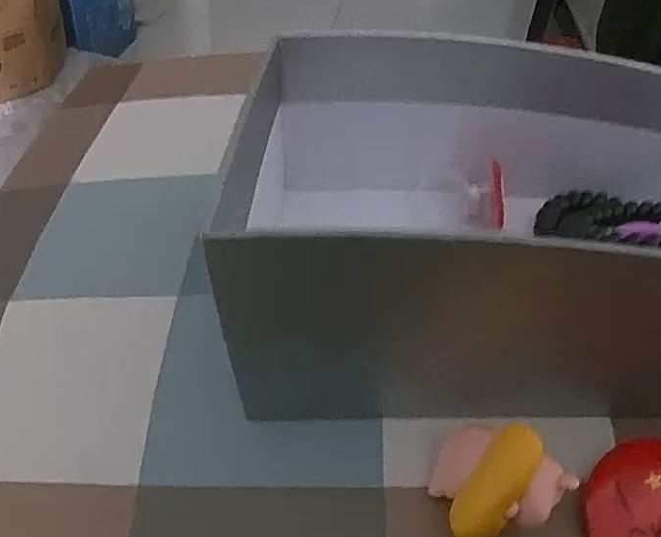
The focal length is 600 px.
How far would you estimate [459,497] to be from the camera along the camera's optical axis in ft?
0.392

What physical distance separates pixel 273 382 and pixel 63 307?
0.286ft

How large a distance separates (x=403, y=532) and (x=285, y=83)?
137 millimetres

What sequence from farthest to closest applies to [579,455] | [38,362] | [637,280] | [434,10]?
1. [434,10]
2. [38,362]
3. [579,455]
4. [637,280]

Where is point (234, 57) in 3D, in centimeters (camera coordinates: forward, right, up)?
(29.9, -5.4, 11.2)

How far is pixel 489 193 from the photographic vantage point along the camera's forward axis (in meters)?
0.192

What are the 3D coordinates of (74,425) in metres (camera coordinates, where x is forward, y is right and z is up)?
(0.153, -0.072, -0.037)

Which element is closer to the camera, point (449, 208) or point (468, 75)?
point (468, 75)

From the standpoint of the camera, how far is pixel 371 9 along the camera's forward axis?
1.395m

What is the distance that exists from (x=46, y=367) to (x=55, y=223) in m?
0.068

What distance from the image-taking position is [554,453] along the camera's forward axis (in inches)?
5.54

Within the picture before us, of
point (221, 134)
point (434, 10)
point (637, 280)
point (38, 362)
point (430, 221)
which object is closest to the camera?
point (637, 280)

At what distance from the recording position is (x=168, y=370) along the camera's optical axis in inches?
6.45

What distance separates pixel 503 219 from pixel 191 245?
0.344ft

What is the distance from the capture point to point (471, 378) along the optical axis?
13.7 centimetres

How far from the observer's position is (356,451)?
0.144 metres

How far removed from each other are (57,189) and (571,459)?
0.213 meters

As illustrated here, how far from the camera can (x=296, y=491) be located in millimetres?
137

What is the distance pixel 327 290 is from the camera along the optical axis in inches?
4.62

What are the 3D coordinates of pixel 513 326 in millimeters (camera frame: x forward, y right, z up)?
(123, 39, -12)

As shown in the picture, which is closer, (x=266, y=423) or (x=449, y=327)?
(x=449, y=327)
